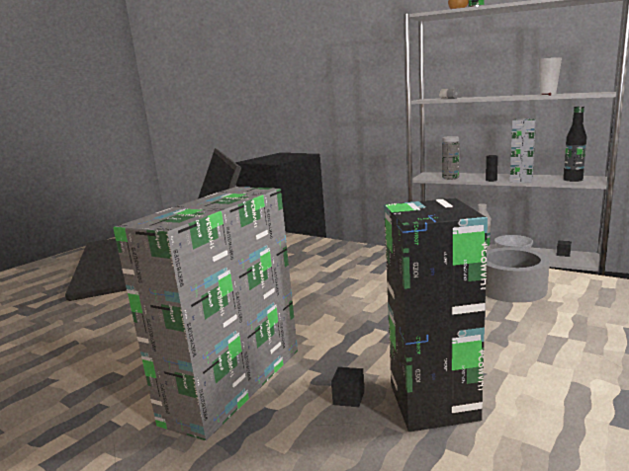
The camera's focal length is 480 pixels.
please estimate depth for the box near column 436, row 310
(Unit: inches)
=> 15.6 inches.
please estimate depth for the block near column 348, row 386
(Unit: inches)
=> 18.5 inches.
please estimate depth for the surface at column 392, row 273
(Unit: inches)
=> 17.1 inches.
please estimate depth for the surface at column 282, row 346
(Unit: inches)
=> 21.8 inches.
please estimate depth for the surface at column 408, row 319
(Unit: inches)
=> 15.6 inches.
